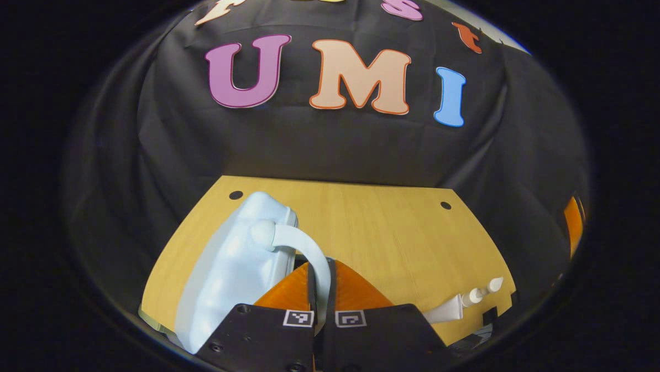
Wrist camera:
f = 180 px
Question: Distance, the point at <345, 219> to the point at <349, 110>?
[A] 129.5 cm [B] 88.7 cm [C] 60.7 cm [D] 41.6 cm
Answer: [D]

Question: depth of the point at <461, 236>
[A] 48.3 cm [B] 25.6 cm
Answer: [A]

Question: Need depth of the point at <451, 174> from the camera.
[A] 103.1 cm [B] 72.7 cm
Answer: [B]

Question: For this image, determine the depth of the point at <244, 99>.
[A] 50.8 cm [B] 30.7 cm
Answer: [A]

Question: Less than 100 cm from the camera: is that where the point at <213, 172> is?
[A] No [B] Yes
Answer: [B]

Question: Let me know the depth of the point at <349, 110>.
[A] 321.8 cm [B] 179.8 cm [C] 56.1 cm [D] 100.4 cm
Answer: [C]

